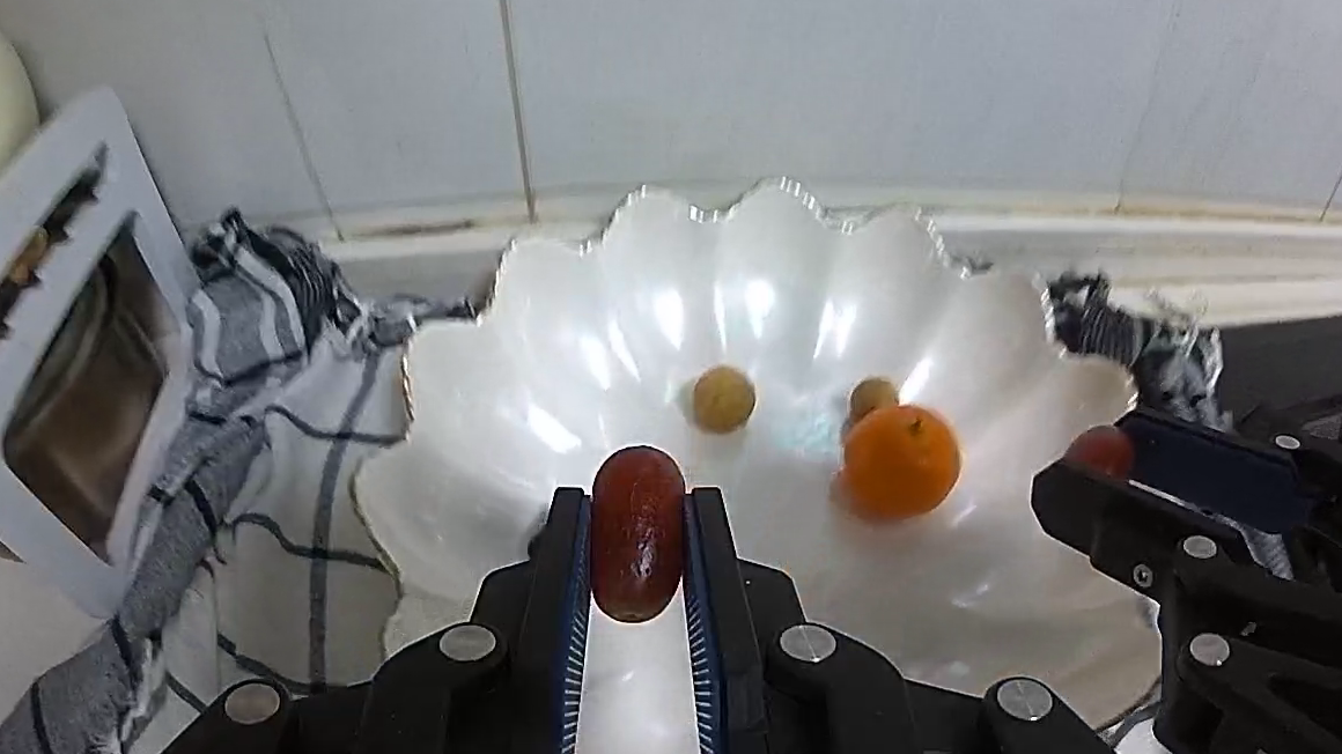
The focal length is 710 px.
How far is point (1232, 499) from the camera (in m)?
0.12
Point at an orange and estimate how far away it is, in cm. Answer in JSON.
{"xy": [899, 463], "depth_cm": 25.2}
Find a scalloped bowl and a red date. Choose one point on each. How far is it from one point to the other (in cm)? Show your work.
Scalloped bowl: pixel (1048, 353), depth ~ 26.6 cm
Red date: pixel (634, 546), depth ~ 10.7 cm
Offset across the image ~ 17.7 cm
Depth offset = 26.6 - 10.7 = 15.9 cm
Straight-line distance = sqrt(offset across the image**2 + depth offset**2) = sqrt(17.7**2 + 15.9**2) = 23.8 cm
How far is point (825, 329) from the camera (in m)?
0.32
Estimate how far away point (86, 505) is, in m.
0.24
